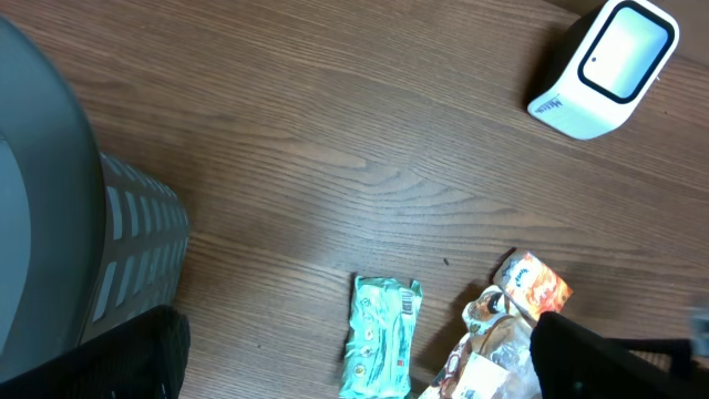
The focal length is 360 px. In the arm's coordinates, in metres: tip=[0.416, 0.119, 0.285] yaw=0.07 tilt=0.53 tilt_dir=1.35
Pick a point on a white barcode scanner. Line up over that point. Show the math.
White barcode scanner: pixel (618, 43)
Spot straight below the gripper: (308, 245)
Gap right in the picture ≈ 0.300 m
Gap up in the picture ≈ 0.209 m
Picture right, in the arm's axes = (cos(yaw), sin(yaw)) = (cos(0.07), sin(0.07)) = (0.998, 0.070)
Picture up, in the arm's axes = (-sin(yaw), cos(yaw)) = (-0.070, 0.998)
Move = gap right × picture right + gap up × picture up = 0.300 × (0.998, 0.070) + 0.209 × (-0.070, 0.998) = (0.285, 0.230) m
Target = tip + move = (0.416, 0.119) + (0.285, 0.230) = (0.701, 0.349) m
Length of the move = √(0.285² + 0.230²) = 0.366 m
Already lined up (within 0.02 m)? 0.366 ≥ 0.02, so no
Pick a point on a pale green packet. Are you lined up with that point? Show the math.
Pale green packet: pixel (384, 300)
Spot straight below the gripper: (308, 245)
Gap right in the picture ≈ 0.077 m
Gap up in the picture ≈ -0.054 m
Picture right, in the arm's axes = (cos(yaw), sin(yaw)) = (cos(0.07), sin(0.07)) = (0.998, 0.070)
Picture up, in the arm's axes = (-sin(yaw), cos(yaw)) = (-0.070, 0.998)
Move = gap right × picture right + gap up × picture up = 0.077 × (0.998, 0.070) + (-0.054) × (-0.070, 0.998) = (0.081, -0.049) m
Target = tip + move = (0.416, 0.119) + (0.081, -0.049) = (0.497, 0.070) m
Length of the move = √(0.081² + (-0.049)²) = 0.095 m
Lined up (within 0.02 m)? 0.095 ≥ 0.02, so no
